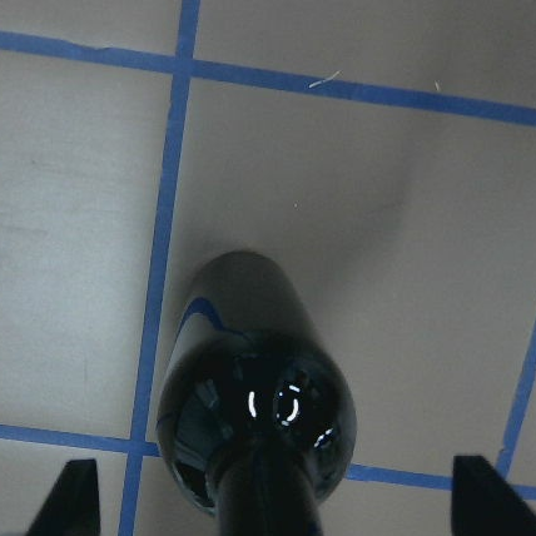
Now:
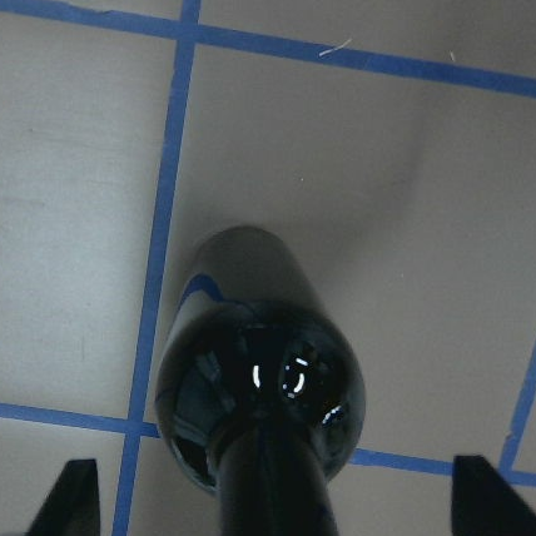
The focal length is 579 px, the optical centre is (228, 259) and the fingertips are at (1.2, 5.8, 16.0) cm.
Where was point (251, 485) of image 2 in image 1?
[248, 509]
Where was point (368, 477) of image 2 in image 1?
[365, 492]
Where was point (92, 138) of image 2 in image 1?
[92, 168]
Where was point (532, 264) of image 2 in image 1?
[520, 283]
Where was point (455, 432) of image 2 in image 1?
[448, 448]
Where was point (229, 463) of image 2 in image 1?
[227, 487]
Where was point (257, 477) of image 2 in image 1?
[254, 501]
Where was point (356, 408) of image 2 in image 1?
[347, 431]
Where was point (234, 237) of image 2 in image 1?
[231, 264]
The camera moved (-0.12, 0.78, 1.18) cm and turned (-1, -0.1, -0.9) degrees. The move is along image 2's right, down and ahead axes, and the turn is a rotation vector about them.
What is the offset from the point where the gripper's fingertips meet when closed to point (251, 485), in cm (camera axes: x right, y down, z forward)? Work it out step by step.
Same point in image 1: (248, 509)
Lens distortion: small
With the camera's turn undone = (248, 509) rotated by (1, 0.1, 0.9) degrees = (245, 497)
Parallax in y = 497 - 485 = 12 px
Pixels from centre = 497 - 259 = 238 px
Depth = (focal length * move down - pixels from centre * move ahead) / parallax = (579 * 0.78 - 238 * 1.18) / 12 = (451.62 - 280.84) / 12 = 170.78 / 12 = 14.2 cm
Right of the camera = (x - centre x) * depth / focal length = (251 - 228) * 14.2 / 579 = 0.6 cm
Down from the camera = (y - centre y) * depth / focal length = (485 - 259) * 14.2 / 579 = 5.5 cm
Offset = (right, down, depth) - fingertips = (0.6, 5.5, 14.2) - (1.2, 5.8, 16.0) = (-0.6, -0.3, -1.8) cm
Would the fingertips close on that exact spot? yes
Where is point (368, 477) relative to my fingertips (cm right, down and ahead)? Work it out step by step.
Same point in image 1: (365, 492)
Lens distortion: small
With the camera's turn undone = (365, 492) rotated by (1, 0.1, 0.9) degrees = (362, 483)
Parallax in x = 362 - 368 = -6 px, too small to triangulate
Depth ~ 37.7 cm
Right of the camera = (x - centre x) * depth / focal length = (368 - 228) * 37.7 / 579 = 9.1 cm
Down from the camera = (y - centre y) * depth / focal length = (477 - 259) * 37.7 / 579 = 14.2 cm
Offset = (right, down, depth) - fingertips = (9.1, 14.2, 37.7) - (1.2, 5.8, 16.0) = (7.9, 8.4, 21.7) cm
Would the fingertips close on that exact spot? no
